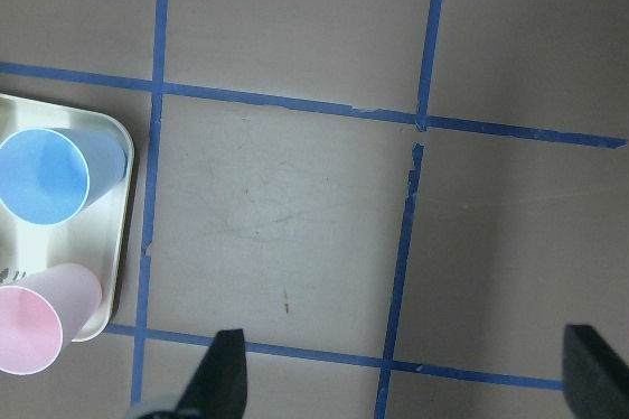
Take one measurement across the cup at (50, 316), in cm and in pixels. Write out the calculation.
Actual size: about 8.1 cm
Edge pixels: (50, 268), (50, 363)
Size in pixels = 363 - 268 = 95 px
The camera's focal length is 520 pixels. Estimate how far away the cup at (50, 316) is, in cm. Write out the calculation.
Depth = focal length * actual size / size in pixels = 520 * 8.1 / 95 = 44.3 cm
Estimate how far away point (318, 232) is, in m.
0.487
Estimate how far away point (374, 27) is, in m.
0.459
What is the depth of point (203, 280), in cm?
49.6
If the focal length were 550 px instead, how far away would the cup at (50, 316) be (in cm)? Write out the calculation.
Depth = focal length * actual size / size in pixels = 550 * 8.1 / 95 = 46.9 cm
